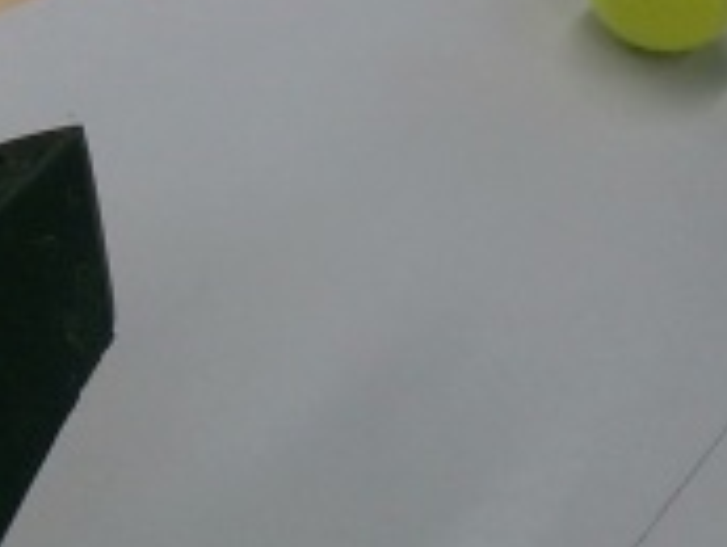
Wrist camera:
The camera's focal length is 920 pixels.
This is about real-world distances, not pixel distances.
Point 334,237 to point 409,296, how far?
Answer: ~3.3 centimetres
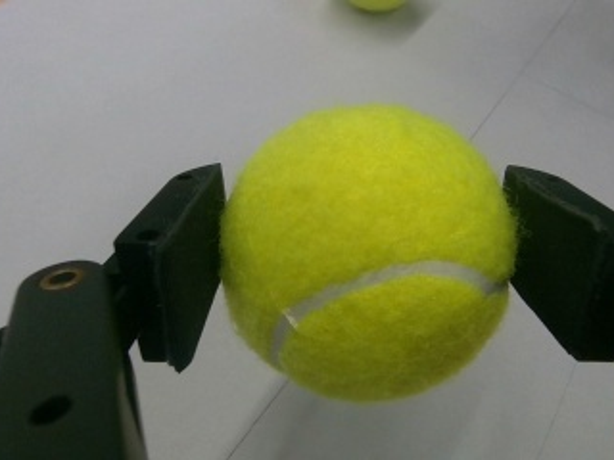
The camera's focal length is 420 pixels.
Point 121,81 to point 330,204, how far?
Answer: ~21.7 centimetres
